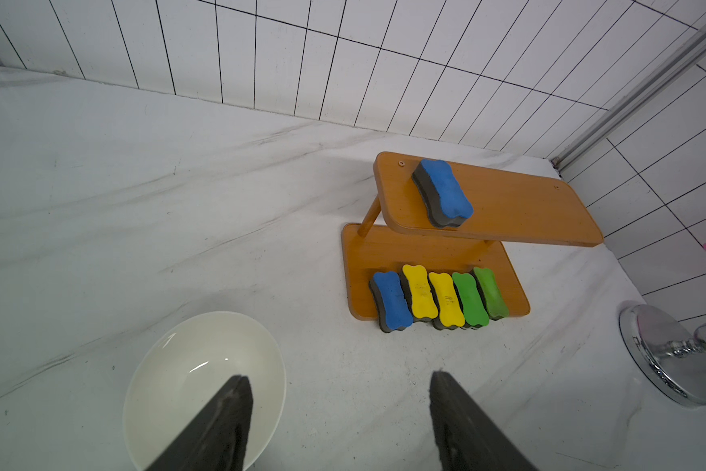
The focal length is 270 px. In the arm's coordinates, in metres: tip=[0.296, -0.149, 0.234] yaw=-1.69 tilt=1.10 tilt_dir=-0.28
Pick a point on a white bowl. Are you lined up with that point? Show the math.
White bowl: pixel (183, 377)
Where the gripper would land if lowered vertically: (275, 412)
Offset right in the image ≈ -0.086 m
Offset up in the image ≈ 0.029 m
Image right, in the arm's axes = (cos(yaw), sin(yaw)) = (cos(-1.69), sin(-1.69)) = (-0.119, -0.993)
Image up, in the arm's axes = (-sin(yaw), cos(yaw)) = (0.993, -0.119)
Move = offset right × image right + offset up × image up = -0.086 × (-0.119, -0.993) + 0.029 × (0.993, -0.119) = (0.039, 0.082) m
New position = tip + move = (0.296, -0.149) + (0.039, 0.082) = (0.335, -0.067) m
Distance to move = √(0.039² + 0.082²) = 0.091 m
Lined up (within 0.02 m)? 0.091 ≥ 0.02, so no
